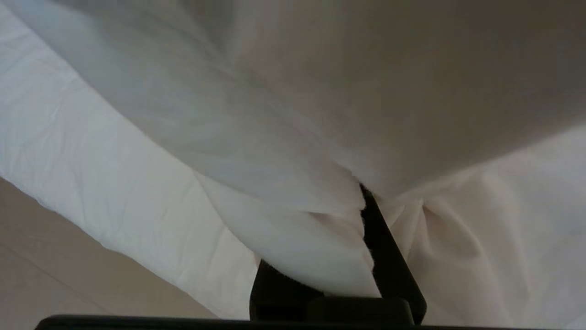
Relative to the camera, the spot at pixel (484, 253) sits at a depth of 0.186m.
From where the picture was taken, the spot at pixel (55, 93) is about 0.345m away.
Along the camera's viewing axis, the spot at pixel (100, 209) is 0.302m out.
